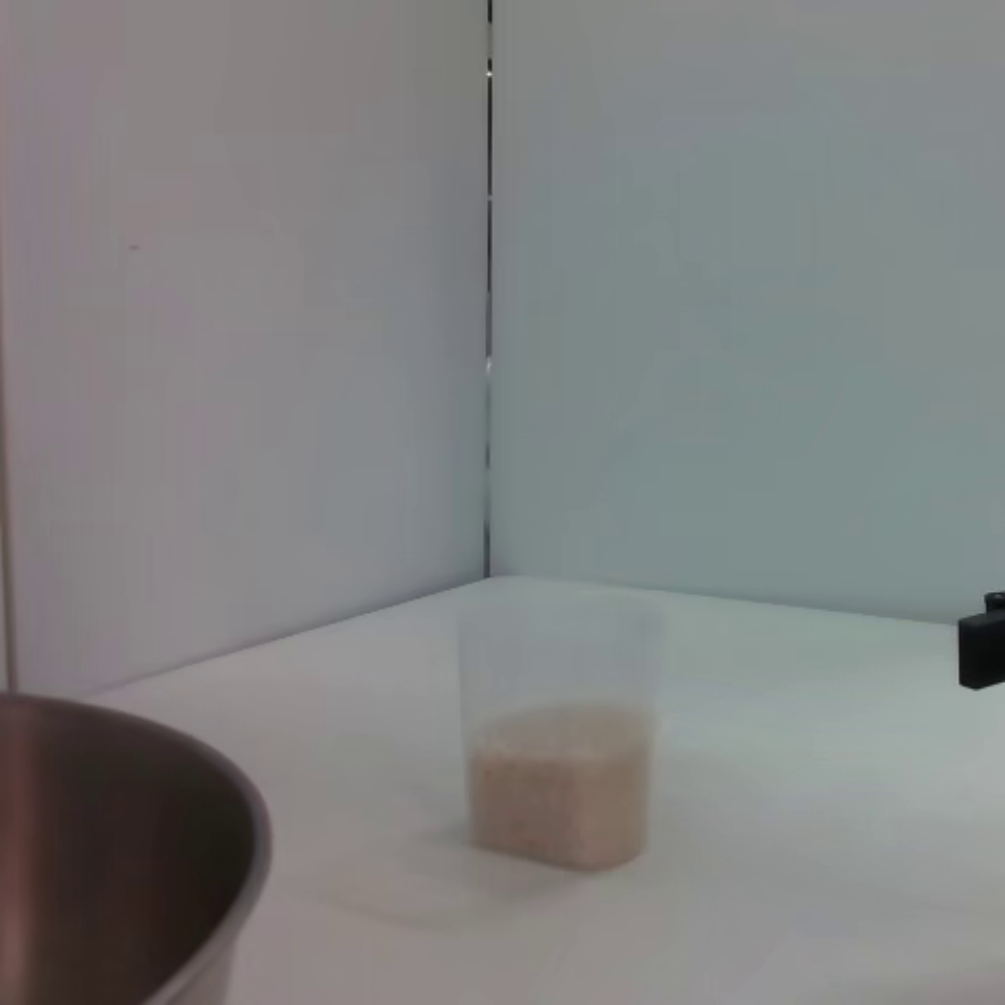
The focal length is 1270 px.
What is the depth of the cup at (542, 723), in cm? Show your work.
True span ≈ 6.4 cm
Edge pixels: (463, 718), (655, 732)
Span in the image = √((655 − 463)² + (732 − 718)²) = 193 px
Distance = focal length × true span ÷ span in the image = 1270 × 6.4 ÷ 193 = 42.1 cm
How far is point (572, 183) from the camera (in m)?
0.85
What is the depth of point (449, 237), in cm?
82.9
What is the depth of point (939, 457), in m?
0.78
